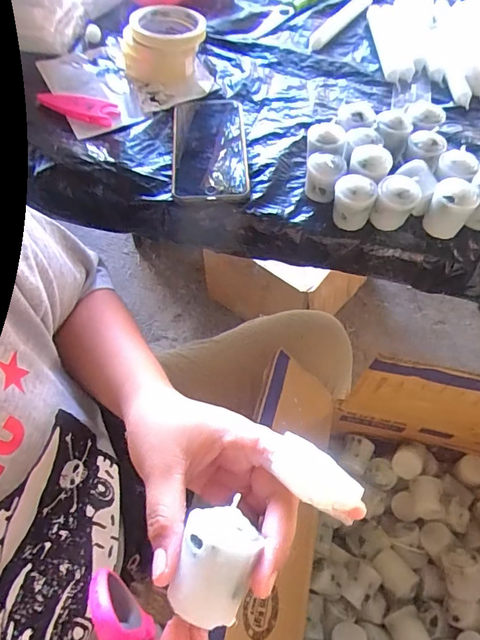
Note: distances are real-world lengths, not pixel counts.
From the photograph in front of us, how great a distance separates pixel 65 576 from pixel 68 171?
37.4 centimetres

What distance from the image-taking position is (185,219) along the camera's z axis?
1.504 ft

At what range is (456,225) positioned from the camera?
411mm

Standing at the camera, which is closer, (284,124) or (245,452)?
(245,452)

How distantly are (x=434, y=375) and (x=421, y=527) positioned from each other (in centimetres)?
21.5

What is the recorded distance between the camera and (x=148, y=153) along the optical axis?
1.562ft

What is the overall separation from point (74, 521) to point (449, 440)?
0.435m

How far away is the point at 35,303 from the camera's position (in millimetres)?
297

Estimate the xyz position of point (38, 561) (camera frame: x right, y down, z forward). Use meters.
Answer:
(-0.139, 0.167, 0.305)

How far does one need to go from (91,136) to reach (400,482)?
0.552 meters

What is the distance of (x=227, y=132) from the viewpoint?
48.0 cm

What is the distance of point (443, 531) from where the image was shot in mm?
513

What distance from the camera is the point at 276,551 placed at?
21.5cm

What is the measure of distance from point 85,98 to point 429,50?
1.613 feet

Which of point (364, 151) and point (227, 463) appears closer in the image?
point (227, 463)

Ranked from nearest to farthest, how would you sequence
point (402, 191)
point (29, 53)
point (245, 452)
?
point (245, 452)
point (402, 191)
point (29, 53)

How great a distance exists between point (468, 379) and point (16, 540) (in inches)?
15.65

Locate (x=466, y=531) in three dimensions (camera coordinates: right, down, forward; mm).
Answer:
(265, 248, 517)

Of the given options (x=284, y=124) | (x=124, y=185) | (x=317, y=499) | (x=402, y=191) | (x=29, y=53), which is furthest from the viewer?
(x=29, y=53)

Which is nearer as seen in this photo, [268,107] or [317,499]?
[317,499]

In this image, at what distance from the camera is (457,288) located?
0.431 meters

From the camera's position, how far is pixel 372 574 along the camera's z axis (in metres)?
0.484

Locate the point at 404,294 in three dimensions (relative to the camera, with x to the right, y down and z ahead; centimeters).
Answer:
(46.4, -7.2, 125.1)
